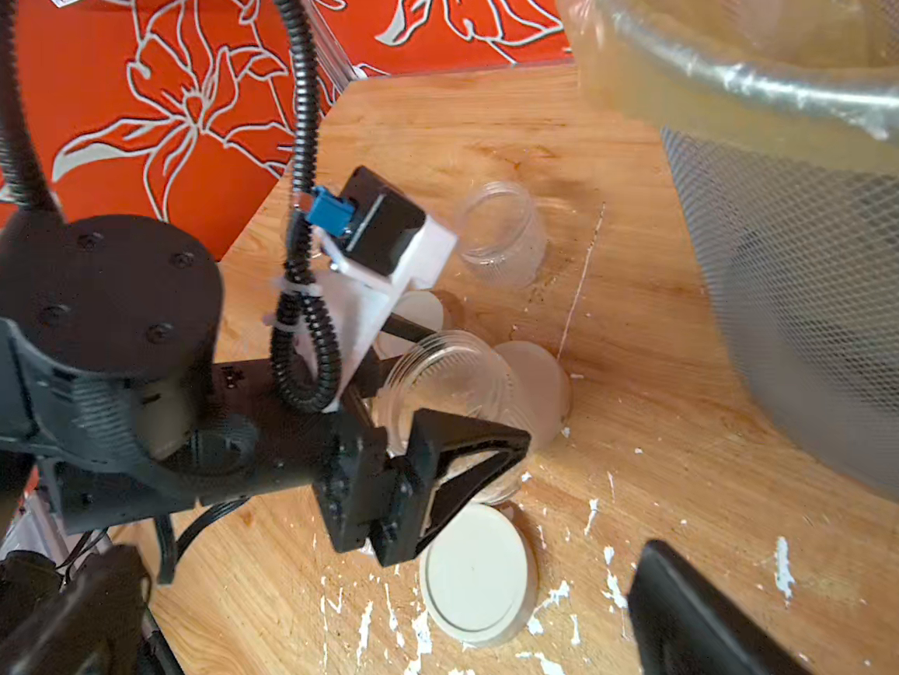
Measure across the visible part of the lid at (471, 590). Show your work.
Physical size ≈ 7.9 cm
Edge pixels: (440, 627), (520, 535)
Size in the image = √((520 - 440)² + (627 - 535)²) = 122 px
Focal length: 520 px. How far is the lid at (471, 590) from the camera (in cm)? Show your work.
Distance from the camera = focal length · physical size / size in the image = 520 · 7.9 / 122 = 33.7 cm
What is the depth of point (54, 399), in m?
0.16
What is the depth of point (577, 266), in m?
0.47
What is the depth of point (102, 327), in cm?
15.7
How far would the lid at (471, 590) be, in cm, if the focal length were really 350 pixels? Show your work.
Distance from the camera = focal length · physical size / size in the image = 350 · 7.9 / 122 = 22.7 cm
